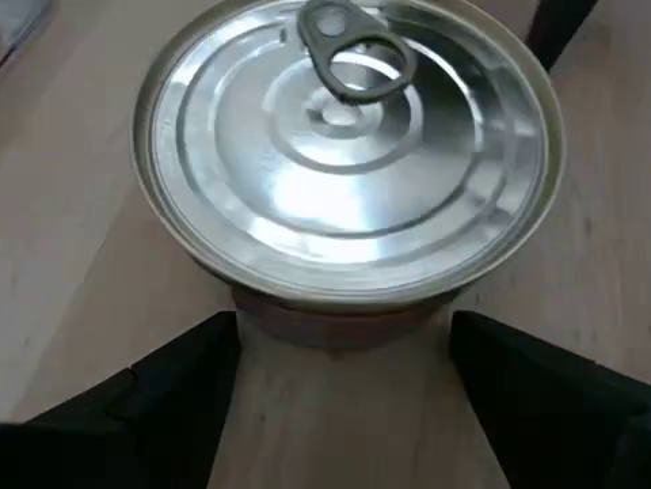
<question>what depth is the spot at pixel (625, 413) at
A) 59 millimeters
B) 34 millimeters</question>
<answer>A</answer>
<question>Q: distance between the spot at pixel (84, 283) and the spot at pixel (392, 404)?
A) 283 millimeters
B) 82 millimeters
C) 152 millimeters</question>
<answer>B</answer>
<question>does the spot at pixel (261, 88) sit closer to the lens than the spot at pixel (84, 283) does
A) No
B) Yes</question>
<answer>B</answer>
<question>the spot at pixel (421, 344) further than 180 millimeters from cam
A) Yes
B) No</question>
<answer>B</answer>
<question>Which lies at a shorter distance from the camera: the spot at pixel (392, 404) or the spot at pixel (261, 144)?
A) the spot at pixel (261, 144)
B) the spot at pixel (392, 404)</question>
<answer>A</answer>
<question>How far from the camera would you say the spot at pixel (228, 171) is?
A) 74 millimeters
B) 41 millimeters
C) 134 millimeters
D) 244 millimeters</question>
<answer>A</answer>
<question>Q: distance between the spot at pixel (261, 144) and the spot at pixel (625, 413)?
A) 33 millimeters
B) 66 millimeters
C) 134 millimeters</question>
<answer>B</answer>
